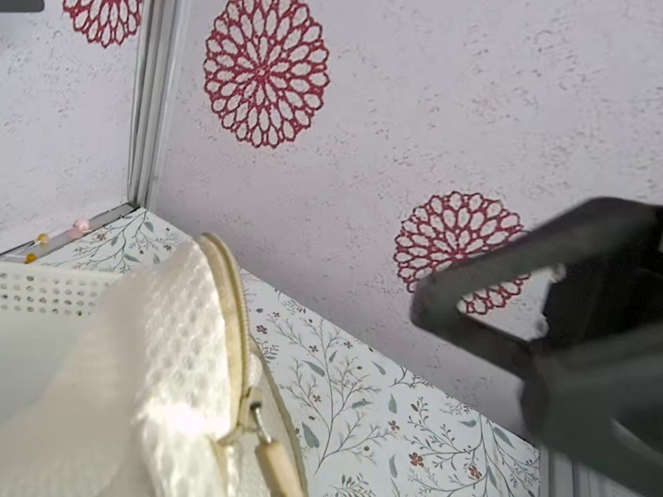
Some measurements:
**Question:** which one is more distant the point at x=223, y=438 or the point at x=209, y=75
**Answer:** point at x=209, y=75

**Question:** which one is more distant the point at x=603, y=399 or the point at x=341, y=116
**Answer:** point at x=341, y=116

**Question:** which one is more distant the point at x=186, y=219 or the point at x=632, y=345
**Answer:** point at x=186, y=219

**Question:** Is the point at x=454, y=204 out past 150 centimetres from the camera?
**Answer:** No

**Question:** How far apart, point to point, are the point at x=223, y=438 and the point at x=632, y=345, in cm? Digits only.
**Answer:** 9.2

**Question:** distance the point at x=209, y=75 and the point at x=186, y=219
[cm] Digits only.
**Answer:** 24.6

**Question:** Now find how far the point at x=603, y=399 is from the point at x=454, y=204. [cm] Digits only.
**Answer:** 57.0

